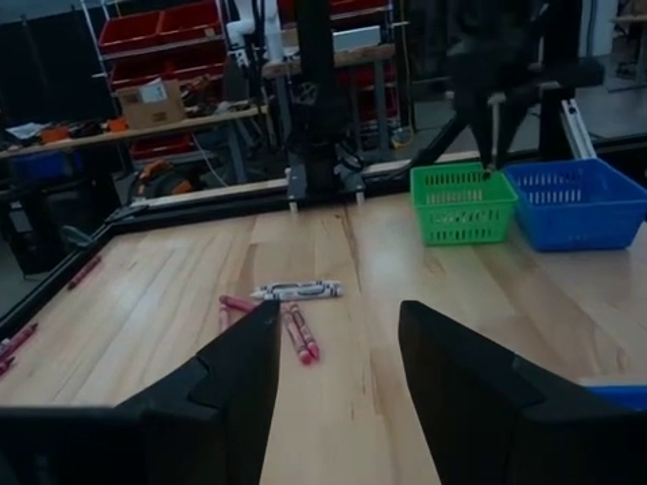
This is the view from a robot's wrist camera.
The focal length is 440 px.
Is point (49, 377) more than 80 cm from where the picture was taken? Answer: No.
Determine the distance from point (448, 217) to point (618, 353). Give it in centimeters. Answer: 21.6 cm.
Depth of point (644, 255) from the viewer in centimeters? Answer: 44.0 cm.
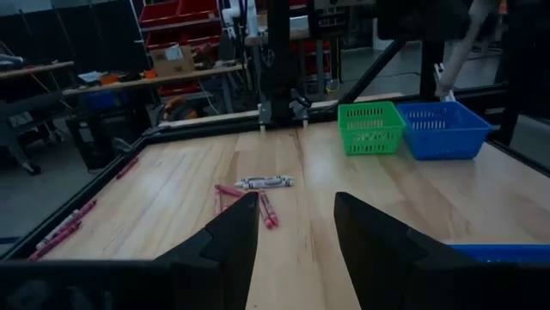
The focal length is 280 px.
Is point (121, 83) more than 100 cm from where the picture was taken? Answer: Yes.
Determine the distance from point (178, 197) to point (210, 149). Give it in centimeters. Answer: 19.8 cm.
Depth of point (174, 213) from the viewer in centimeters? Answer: 42.6 cm.
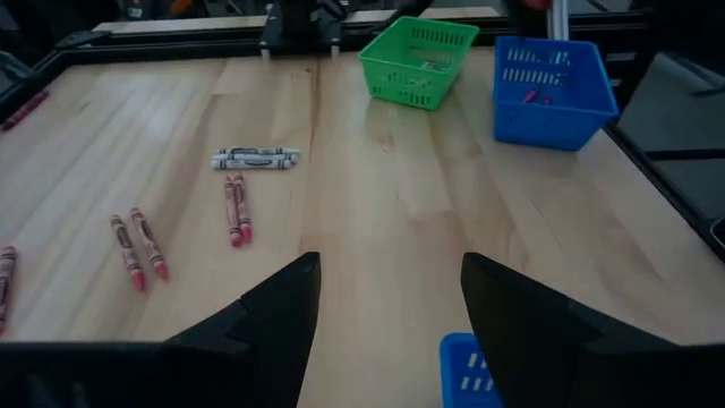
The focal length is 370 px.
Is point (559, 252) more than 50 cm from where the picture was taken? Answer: No.
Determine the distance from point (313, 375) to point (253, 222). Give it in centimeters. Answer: 14.8 cm.
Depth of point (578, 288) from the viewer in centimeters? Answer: 27.2 cm.
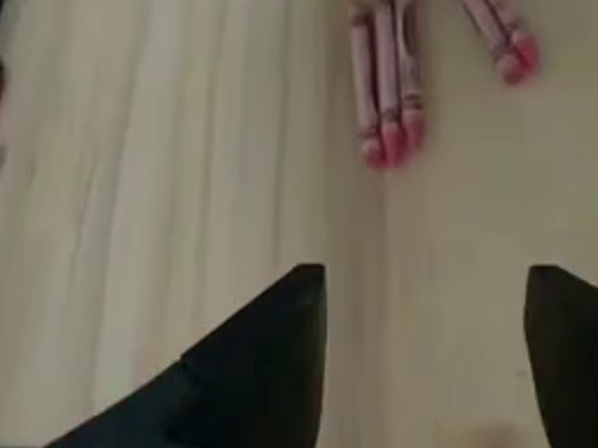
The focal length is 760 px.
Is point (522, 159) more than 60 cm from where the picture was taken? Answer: No.
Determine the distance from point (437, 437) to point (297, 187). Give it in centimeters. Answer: 12.1 cm.
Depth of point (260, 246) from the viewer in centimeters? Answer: 32.2 cm.
